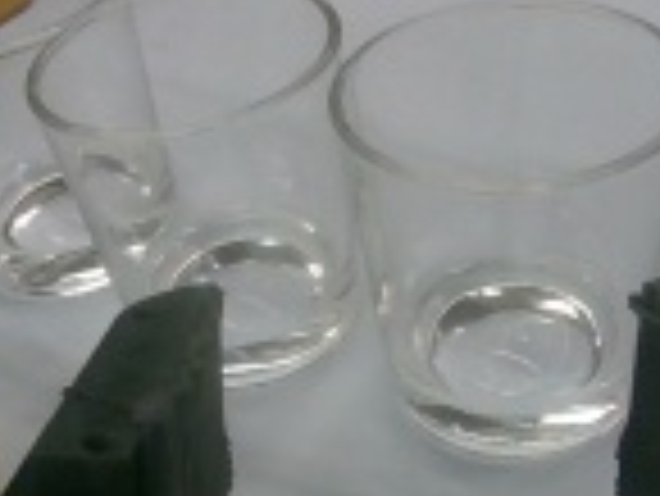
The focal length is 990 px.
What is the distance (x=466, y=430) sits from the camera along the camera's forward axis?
0.747 feet

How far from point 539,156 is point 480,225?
0.224ft

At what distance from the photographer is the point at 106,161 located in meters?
0.21

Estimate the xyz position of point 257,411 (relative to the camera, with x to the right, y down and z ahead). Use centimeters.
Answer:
(-1.9, 4.2, 25.4)

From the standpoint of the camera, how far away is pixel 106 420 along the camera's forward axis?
7.6 centimetres

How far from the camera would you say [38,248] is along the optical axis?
0.940ft

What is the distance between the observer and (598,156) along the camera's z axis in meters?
0.23

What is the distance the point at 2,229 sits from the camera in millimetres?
283

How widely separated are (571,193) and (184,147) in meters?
0.08

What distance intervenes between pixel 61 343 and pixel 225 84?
3.46 inches

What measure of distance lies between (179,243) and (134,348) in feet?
0.45

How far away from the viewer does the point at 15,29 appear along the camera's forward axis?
30.6 cm

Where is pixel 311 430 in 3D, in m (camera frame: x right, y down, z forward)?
(-0.004, 0.046, 0.247)

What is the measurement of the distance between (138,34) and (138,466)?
205mm

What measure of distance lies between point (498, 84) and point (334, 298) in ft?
0.22

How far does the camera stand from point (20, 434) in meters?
0.26

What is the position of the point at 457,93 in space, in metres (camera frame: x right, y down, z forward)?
(0.030, -0.036, 0.236)

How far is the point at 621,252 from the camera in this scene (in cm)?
18.9
